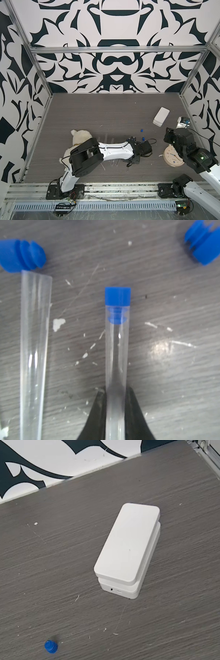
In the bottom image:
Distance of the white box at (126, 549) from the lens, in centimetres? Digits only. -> 34.4
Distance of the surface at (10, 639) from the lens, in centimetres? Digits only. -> 35.5
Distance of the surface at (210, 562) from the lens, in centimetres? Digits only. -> 36.8
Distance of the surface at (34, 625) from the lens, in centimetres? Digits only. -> 36.1
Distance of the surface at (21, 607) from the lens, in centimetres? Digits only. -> 38.7
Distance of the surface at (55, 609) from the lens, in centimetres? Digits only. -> 37.0
